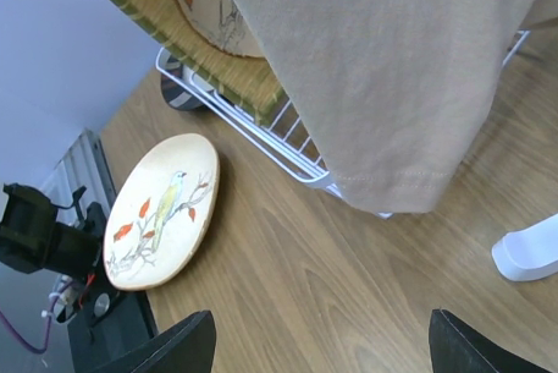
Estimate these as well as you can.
**Question:** Left/right offset of the dish rack at pixel (x=288, y=133) with respect to the end effector (cm)? Tell me briefly.
**Answer:** 4.3 cm left, more or less.

**Question:** how far do the fingers have to go forward to get to the beige garment at pixel (x=382, y=50)
In cm, please. Tell me briefly.
**Answer:** About 10.4 cm, forward only.

**Question:** Do we move right or left to line up with the beige garment at pixel (x=382, y=50)? Tell me briefly.
**Answer:** From what I can see, right.

**Question:** Still short of the dish rack at pixel (x=288, y=133) after the jaws advance 23 cm straight ahead?
**Answer:** yes

